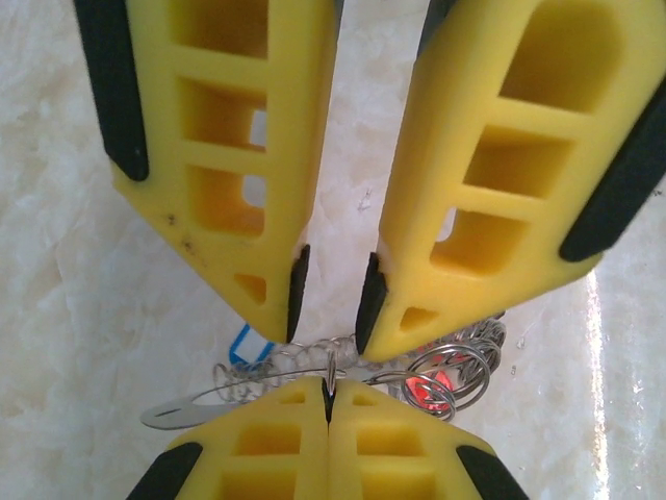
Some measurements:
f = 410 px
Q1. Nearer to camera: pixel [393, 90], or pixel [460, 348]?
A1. pixel [460, 348]

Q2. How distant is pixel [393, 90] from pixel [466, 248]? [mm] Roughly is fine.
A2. 239

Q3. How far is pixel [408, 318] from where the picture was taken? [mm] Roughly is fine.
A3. 66

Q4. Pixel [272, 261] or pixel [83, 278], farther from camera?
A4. pixel [83, 278]

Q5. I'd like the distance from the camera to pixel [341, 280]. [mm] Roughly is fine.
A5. 259

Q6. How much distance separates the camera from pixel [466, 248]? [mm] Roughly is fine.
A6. 65

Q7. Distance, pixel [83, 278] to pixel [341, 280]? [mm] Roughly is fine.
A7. 192

